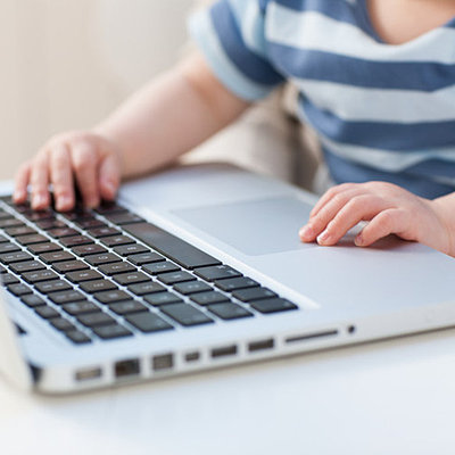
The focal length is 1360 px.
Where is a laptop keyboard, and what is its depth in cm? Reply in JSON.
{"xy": [114, 272], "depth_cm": 73.1}
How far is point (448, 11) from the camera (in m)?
0.92
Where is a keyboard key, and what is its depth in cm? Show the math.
Position in the image: (171, 246)
Edge pixels: (125, 225), (220, 264)
Span in the image = √((220 − 125)² + (264 − 225)²) = 103 px
Real span ≈ 5.8 cm
Distance from the camera = focal length × real span ÷ span in the image = 1360 × 5.8 ÷ 103 = 76.6 cm
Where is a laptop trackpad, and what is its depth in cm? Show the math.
Position in the image: (253, 224)
Edge pixels: (173, 213), (305, 223)
Span in the image = √((305 − 173)² + (223 − 213)²) = 132 px
Real span ≈ 8.0 cm
Distance from the camera = focal length × real span ÷ span in the image = 1360 × 8.0 ÷ 132 = 82.4 cm
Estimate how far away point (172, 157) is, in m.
1.01
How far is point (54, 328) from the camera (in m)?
0.66
